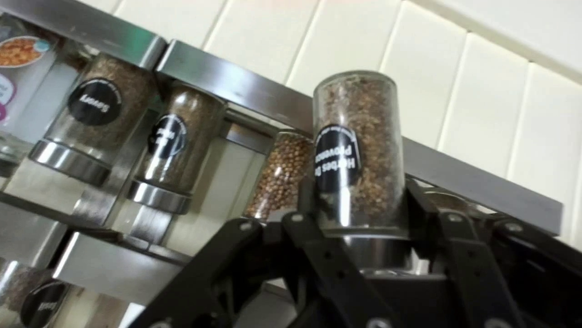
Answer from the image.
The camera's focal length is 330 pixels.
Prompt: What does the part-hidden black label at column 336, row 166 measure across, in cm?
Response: About 2.1 cm

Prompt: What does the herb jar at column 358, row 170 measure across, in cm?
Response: About 3.9 cm

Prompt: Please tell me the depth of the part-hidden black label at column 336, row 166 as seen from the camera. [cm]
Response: About 14.4 cm

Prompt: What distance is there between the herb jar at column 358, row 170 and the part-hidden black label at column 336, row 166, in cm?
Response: About 0.9 cm

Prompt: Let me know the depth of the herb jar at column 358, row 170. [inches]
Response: About 5.6 in

